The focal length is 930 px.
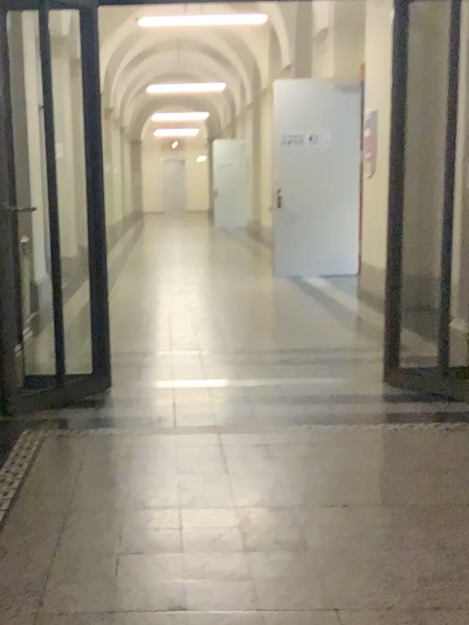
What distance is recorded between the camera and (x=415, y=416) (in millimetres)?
4510

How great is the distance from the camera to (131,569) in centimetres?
272

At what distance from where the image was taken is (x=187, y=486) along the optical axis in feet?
11.4

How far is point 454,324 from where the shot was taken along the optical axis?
4.98 meters

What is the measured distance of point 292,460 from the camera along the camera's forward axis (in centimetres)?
381

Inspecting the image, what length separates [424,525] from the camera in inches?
121

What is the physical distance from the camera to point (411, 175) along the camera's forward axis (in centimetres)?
511

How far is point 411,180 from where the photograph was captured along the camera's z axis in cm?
511

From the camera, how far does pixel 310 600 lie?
2.52m

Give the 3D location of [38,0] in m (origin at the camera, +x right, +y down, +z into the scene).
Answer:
(-0.95, -1.51, 4.47)

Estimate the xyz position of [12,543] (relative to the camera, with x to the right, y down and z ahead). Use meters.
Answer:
(-0.71, 0.74, 2.91)

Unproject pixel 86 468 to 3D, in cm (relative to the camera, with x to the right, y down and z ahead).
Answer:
(-59, 63, 369)
